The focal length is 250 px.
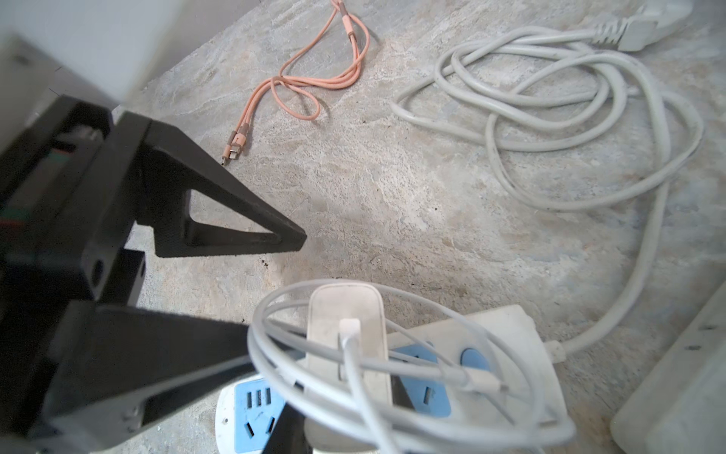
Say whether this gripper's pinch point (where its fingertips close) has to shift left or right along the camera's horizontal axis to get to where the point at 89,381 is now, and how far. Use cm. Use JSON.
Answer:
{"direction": "left", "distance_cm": 5.5}

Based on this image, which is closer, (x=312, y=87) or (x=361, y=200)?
(x=361, y=200)

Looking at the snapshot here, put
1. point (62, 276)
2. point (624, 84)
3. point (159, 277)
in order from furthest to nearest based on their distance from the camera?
point (159, 277)
point (624, 84)
point (62, 276)

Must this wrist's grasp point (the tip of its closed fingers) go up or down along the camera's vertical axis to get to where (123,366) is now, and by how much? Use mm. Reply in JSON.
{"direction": "up", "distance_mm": 24}

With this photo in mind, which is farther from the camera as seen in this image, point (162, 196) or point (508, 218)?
point (508, 218)

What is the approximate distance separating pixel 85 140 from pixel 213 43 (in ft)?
1.27

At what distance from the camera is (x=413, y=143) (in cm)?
22.3

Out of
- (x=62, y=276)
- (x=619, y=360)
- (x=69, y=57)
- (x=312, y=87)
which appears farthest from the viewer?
(x=69, y=57)

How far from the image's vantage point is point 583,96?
0.19 meters

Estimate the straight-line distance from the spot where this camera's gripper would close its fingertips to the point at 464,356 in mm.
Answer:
73

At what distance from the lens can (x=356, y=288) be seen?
0.293 ft

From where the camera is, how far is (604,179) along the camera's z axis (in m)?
0.17

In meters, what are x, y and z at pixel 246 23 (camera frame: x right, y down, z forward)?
(-0.146, -0.294, 0.362)

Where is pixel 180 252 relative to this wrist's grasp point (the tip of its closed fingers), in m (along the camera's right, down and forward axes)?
(-0.088, -0.047, 0.039)

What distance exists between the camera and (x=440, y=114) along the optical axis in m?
0.23

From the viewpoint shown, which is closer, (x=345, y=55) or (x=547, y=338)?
(x=547, y=338)

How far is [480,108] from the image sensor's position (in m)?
0.22

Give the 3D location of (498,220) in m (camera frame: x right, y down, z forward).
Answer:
(0.107, -0.016, 0.183)

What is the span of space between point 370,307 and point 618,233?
0.18m

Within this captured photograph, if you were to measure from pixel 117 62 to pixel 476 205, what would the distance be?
54.2 cm

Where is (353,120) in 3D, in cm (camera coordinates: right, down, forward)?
(0.4, -11.3, 24.9)

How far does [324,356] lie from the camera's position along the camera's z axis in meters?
0.08

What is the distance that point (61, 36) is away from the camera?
1.125 ft

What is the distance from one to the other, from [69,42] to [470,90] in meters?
0.52

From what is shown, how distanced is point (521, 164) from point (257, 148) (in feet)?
0.80

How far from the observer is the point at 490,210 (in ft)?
0.61

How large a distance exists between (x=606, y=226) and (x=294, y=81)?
11.80 inches
